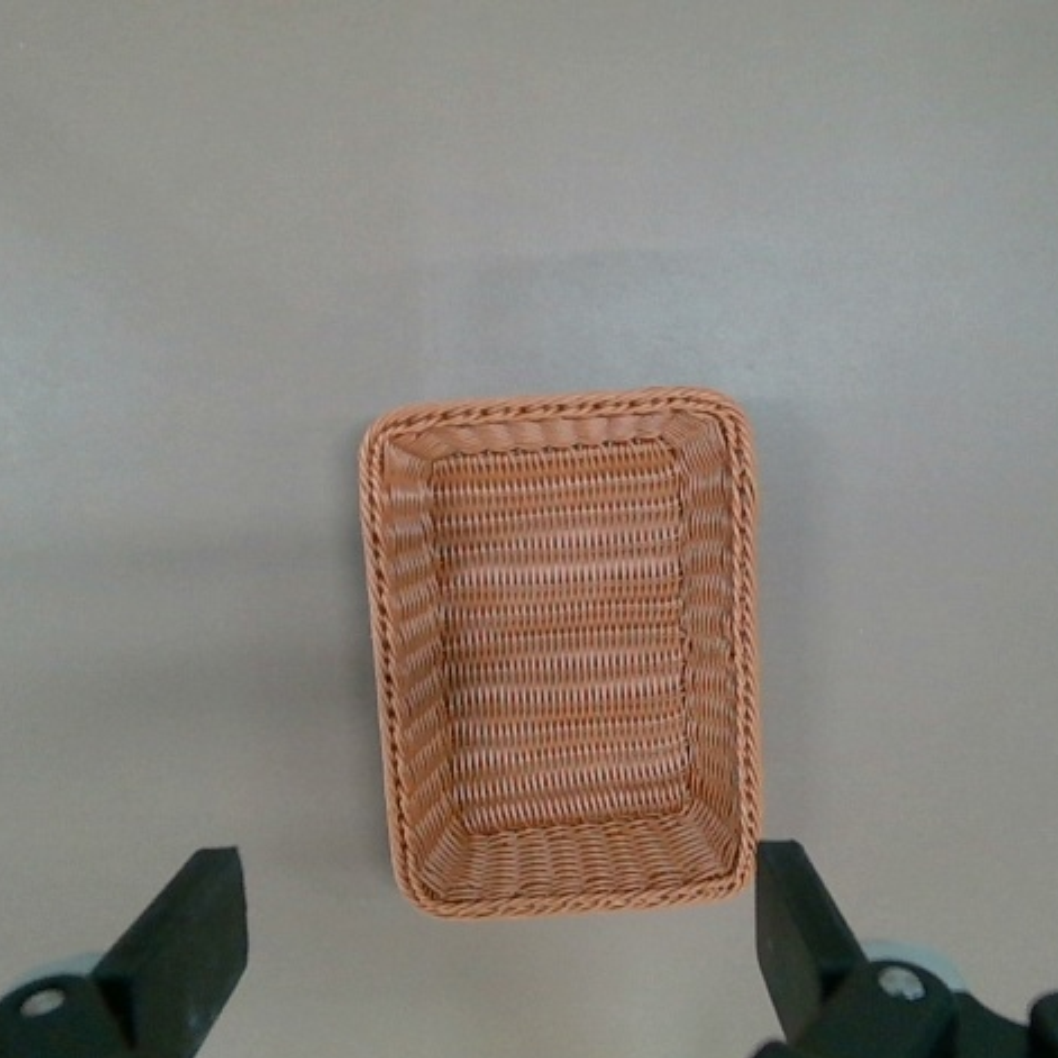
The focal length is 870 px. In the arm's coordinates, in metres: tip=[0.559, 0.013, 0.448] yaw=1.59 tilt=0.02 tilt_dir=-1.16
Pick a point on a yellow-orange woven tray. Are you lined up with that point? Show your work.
Yellow-orange woven tray: pixel (560, 540)
Going straight down, the gripper lands at: (546, 551)
Gap right in the image ~ 0.009 m
Gap up in the image ~ 0.007 m
Image right, in the arm's axes = (cos(yaw), sin(yaw)) = (cos(1.59), sin(1.59)) = (-0.019, 1.000)
Image up, in the arm's axes = (-sin(yaw), cos(yaw)) = (-1.000, -0.019)
Move = gap right * image right + gap up * image up = 0.009 * (-0.019, 1.000) + 0.007 * (-1.000, -0.019) = (-0.007, 0.009) m
Goal = tip + move = (0.559, 0.013) + (-0.007, 0.009) = (0.552, 0.022) m
Length of the move = sqrt((-0.007)**2 + 0.009**2) = 0.011 m
Lined up (within 0.02 m)? 0.011 < 0.02, so yes
